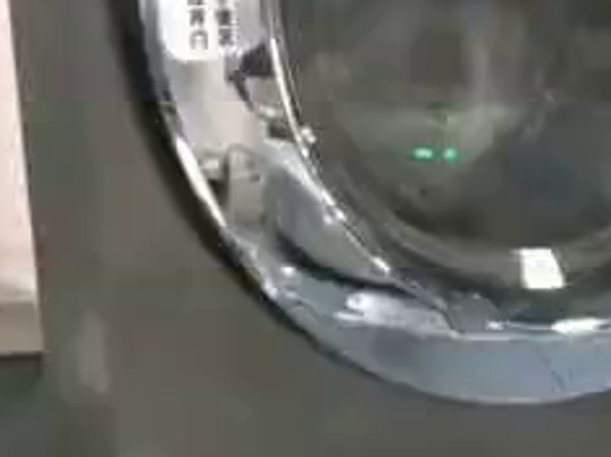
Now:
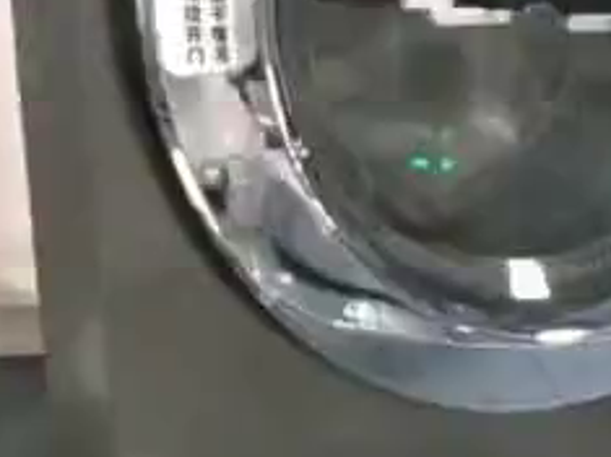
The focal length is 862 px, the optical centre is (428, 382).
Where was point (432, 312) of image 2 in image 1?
[441, 303]
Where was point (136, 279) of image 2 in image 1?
[138, 272]
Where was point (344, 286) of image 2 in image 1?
[347, 278]
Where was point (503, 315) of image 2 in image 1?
[512, 305]
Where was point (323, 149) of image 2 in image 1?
[328, 138]
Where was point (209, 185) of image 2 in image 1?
[211, 176]
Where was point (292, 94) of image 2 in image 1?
[297, 82]
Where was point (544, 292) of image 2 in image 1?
[557, 281]
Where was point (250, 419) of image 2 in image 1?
[256, 414]
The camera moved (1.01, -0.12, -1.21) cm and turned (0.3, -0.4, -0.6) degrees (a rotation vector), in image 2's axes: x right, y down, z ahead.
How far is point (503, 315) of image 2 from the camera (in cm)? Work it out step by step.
Match in image 1: (512, 305)
Lens distortion: small
Without the rotation = (512, 305) rotated by (-0.3, 0.4, 0.6) degrees = (519, 310)
Shift in x = 519 − 503 = 16 px
Pixels from centre = 519 − 428 = 91 px
Depth = (focal length × move right − pixels from centre × move ahead) / shift = (862 × 1.01 − 91 × (-1.21)) / 16 = (870.62 − (-110.11)) / 16 = 980.73 / 16 = 61.3 cm
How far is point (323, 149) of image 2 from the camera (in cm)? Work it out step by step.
Match in image 1: (328, 138)
Lens distortion: small
Without the rotation = (328, 138) rotated by (-0.3, 0.4, 0.6) degrees = (337, 142)
Shift in x = 337 − 323 = 14 px
Pixels from centre = 337 − 428 = -91 px
Depth = (focal length × move right − pixels from centre × move ahead) / shift = (862 × 1.01 − (-91) × (-1.21)) / 14 = (870.62 − 110.11) / 14 = 760.51 / 14 = 54.3 cm
